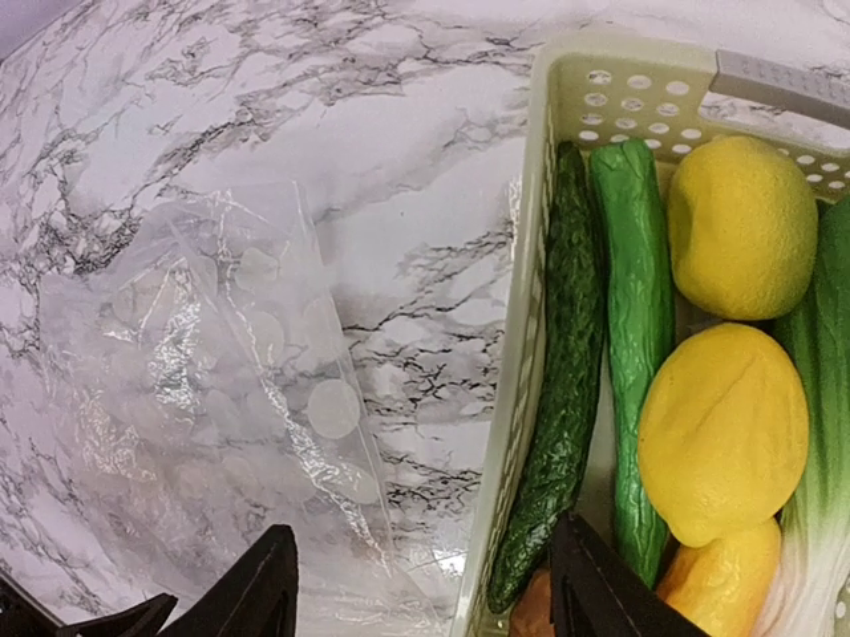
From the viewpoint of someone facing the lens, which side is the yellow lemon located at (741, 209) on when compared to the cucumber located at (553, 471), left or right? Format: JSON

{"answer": "left"}

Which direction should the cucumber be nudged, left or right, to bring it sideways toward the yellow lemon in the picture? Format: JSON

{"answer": "right"}

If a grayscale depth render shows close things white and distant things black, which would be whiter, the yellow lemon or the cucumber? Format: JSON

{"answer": "the yellow lemon"}

